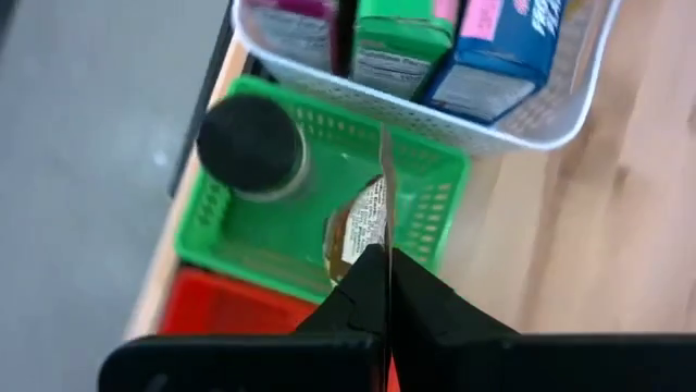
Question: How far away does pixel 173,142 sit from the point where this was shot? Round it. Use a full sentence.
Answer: Along the camera's viewing axis, pixel 173,142 is 108 centimeters out.

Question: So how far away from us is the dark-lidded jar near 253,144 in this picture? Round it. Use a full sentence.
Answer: Looking through the camera, the dark-lidded jar near 253,144 is about 16 centimeters away.

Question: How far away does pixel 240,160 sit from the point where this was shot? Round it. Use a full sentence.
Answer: The camera is separated from pixel 240,160 by 16 centimeters.

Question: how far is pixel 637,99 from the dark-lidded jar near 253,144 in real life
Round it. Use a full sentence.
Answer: From the dark-lidded jar near 253,144 to pixel 637,99 it is 30 centimeters.

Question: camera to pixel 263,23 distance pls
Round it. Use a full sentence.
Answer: Along the camera's viewing axis, pixel 263,23 is 17 centimeters out.

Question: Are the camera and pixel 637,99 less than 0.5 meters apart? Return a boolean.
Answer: True

